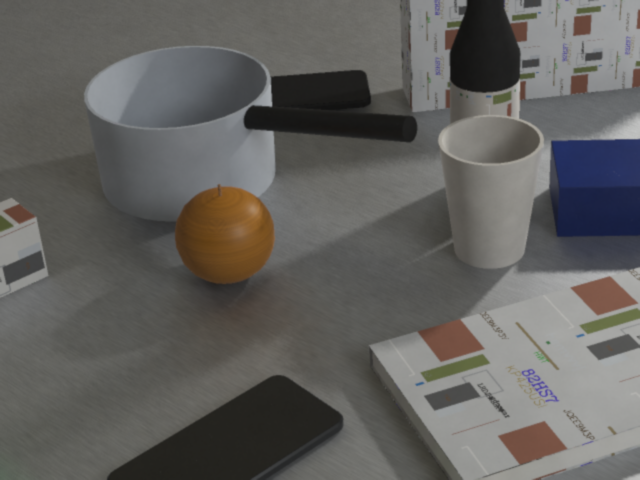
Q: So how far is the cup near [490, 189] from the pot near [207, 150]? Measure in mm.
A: 260 mm
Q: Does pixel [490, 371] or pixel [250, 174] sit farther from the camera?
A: Pixel [250, 174]
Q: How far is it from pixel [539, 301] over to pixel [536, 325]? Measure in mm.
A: 31 mm
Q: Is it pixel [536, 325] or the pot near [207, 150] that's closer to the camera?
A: Pixel [536, 325]
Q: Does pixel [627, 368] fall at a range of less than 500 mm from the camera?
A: Nope
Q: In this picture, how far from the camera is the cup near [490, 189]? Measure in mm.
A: 1043 mm
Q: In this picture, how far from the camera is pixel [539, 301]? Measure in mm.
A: 1021 mm
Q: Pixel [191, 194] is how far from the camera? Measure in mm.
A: 1173 mm
